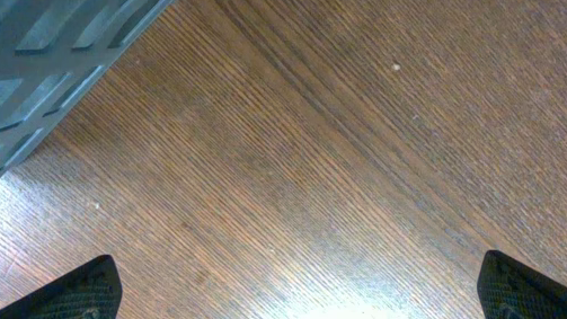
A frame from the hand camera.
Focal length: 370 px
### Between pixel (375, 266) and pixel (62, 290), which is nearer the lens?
pixel (62, 290)

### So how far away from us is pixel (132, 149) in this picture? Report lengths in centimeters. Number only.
19.8

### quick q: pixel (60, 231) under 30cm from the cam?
yes

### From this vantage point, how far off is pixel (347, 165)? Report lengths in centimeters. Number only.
19.2

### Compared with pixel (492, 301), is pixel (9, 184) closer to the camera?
no

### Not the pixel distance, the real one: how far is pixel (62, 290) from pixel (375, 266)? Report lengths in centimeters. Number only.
16.3

